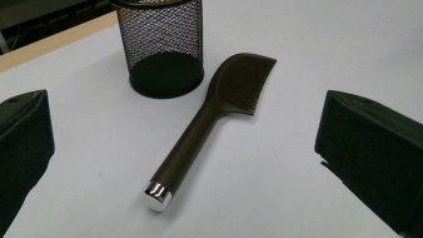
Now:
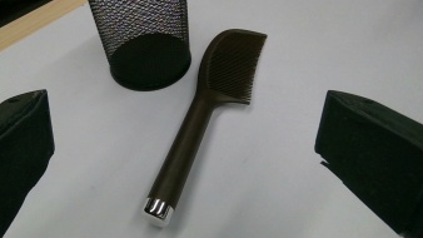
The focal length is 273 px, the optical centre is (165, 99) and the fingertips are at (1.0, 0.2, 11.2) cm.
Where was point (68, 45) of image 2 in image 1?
[94, 57]
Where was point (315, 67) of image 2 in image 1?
[321, 89]
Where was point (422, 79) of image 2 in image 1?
out of view
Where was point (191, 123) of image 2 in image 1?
[196, 125]
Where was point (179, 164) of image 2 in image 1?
[181, 158]
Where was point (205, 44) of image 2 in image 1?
[218, 63]
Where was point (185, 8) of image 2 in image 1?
[201, 26]
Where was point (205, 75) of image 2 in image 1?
[215, 88]
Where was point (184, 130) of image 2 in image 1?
[189, 131]
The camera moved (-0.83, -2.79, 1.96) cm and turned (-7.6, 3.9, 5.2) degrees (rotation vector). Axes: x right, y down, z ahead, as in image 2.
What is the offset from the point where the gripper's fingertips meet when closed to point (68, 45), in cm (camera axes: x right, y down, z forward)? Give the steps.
Match in image 1: (94, 57)
Lens distortion: small
Without the rotation = (94, 57) rotated by (7.6, -3.9, -5.2) degrees = (66, 26)
Shift in y = 26 - 45 = -19 px
Pixels from centre = 26 - 99 = -73 px
Depth = (focal length * move down - pixels from centre * move ahead) / shift = (273 * (-2.79) - (-73) * 1.96) / (-19) = (-761.67 - (-143.08)) / (-19) = -618.59 / (-19) = 32.6 cm
Right of the camera = (x - centre x) * depth / focal length = (68 - 165) * 32.6 / 273 = -11.6 cm
Down from the camera = (y - centre y) * depth / focal length = (45 - 99) * 32.6 / 273 = -6.4 cm
Offset = (right, down, depth) - fingertips = (-11.6, -6.4, 32.6) - (1.0, 0.2, 11.2) = (-12.6, -6.6, 21.4) cm
Is that point where the fingertips would close? no
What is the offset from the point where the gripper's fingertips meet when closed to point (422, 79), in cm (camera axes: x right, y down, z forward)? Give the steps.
Match in image 1: out of view, so can't triangulate
Depth by eye ≈ 22.7 cm
Right of the camera ≈ 21.6 cm
Down from the camera ≈ -1.6 cm
Offset = (right, down, depth) - fingertips = (21.6, -1.6, 22.7) - (1.0, 0.2, 11.2) = (20.6, -1.8, 11.5) cm
Is that point where the fingertips would close? no
